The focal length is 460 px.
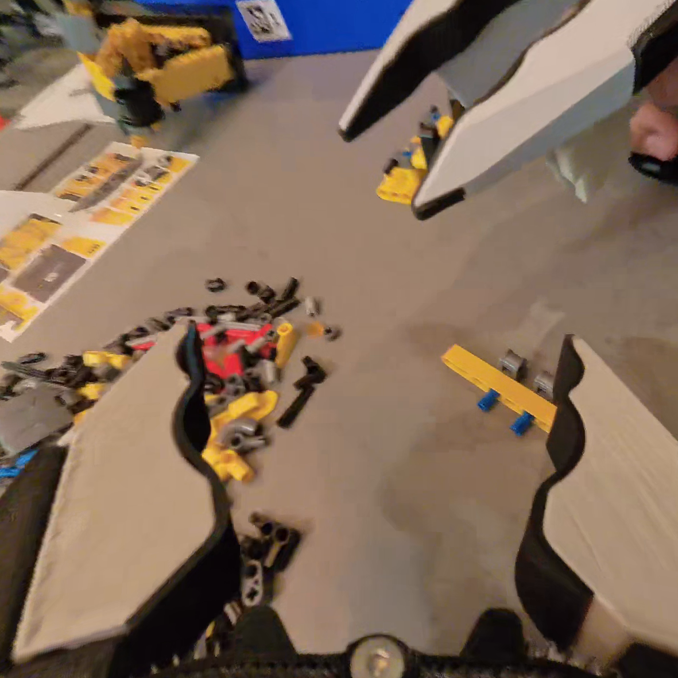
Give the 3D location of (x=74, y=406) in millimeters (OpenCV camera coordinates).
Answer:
(-138, 37, 258)

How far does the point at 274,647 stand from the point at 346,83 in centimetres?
40.1

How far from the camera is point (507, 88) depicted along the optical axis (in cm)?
12.8

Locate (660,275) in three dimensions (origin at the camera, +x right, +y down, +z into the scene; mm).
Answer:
(137, -27, 185)

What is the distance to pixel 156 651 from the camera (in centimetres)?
6.1

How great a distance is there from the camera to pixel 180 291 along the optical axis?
29.6 centimetres

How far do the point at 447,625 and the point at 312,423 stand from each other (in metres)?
0.10

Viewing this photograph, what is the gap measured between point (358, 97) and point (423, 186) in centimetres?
4.7

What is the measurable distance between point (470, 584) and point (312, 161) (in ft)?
0.93

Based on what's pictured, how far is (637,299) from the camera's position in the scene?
182 mm

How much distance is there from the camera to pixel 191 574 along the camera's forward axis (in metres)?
0.07

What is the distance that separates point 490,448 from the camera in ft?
0.55

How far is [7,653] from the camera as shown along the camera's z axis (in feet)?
0.19

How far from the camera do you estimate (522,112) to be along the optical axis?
12.6cm

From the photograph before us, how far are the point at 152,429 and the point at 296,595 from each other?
0.344 feet

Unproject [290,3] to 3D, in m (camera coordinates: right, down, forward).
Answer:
(-0.036, -0.267, 0.399)

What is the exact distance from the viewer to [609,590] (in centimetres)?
5.8

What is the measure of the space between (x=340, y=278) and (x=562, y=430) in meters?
0.17
